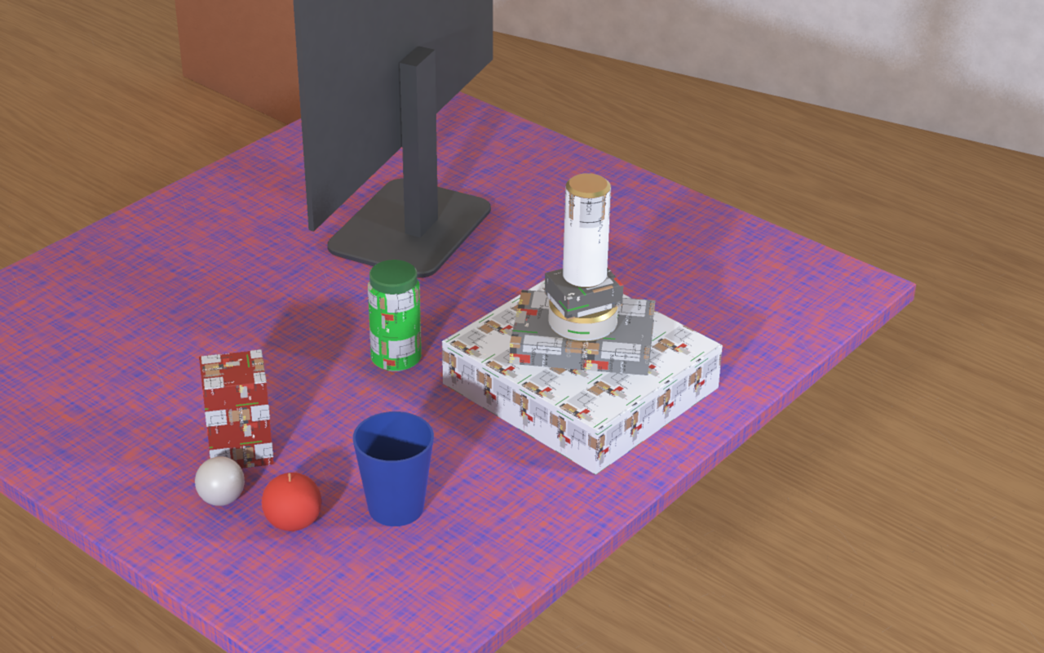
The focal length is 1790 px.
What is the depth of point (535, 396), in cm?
215.7
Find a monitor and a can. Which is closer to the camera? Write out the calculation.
Monitor: at (381, 108), depth ≈ 238.3 cm
Can: at (586, 230), depth ≈ 211.4 cm
Depths: 211.4 < 238.3
Answer: can
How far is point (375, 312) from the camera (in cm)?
225.2
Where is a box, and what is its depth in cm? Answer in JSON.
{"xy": [581, 398], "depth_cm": 215.0}
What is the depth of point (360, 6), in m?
2.253
